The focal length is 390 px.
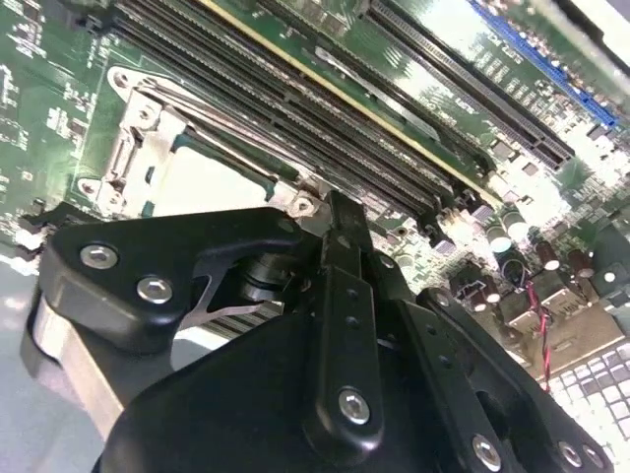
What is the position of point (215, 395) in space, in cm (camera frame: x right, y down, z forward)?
(-1.6, 2.5, 6.1)

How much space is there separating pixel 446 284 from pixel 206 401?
0.517ft

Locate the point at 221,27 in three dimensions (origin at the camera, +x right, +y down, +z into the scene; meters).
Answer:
(-0.030, -0.067, 0.126)

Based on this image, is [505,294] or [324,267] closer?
[324,267]

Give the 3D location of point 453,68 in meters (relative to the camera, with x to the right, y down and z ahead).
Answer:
(0.044, -0.052, 0.122)

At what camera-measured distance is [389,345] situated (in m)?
0.093

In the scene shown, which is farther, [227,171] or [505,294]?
[505,294]

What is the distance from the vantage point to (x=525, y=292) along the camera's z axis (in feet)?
0.604

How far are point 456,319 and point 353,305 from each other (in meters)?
0.039

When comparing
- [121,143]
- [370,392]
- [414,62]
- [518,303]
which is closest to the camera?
[370,392]

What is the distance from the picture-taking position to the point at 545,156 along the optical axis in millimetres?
136

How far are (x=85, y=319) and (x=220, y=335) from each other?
16.3cm

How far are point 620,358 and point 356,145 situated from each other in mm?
134

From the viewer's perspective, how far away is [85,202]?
180 mm

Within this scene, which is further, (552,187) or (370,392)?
(552,187)

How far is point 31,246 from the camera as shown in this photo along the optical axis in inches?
6.88

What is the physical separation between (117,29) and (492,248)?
0.165 meters

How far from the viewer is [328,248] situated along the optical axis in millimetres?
112

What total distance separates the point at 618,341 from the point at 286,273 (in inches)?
5.59

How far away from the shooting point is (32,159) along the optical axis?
16.8 centimetres

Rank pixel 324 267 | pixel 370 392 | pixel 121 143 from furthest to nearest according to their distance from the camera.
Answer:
pixel 121 143 > pixel 324 267 > pixel 370 392

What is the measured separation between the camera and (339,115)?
144 mm

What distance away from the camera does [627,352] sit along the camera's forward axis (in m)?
0.152
